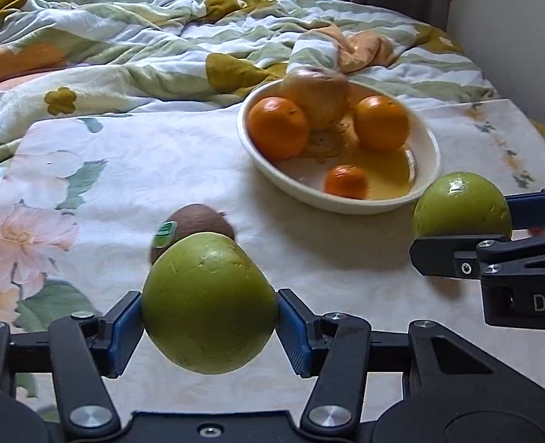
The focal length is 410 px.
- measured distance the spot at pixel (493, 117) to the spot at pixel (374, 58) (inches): 20.7
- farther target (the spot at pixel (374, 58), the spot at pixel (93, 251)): spot at pixel (374, 58)
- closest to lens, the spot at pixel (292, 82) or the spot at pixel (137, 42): spot at pixel (292, 82)
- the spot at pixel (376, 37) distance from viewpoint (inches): 37.5
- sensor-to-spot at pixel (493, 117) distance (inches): 19.1
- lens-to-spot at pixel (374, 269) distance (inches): 12.0
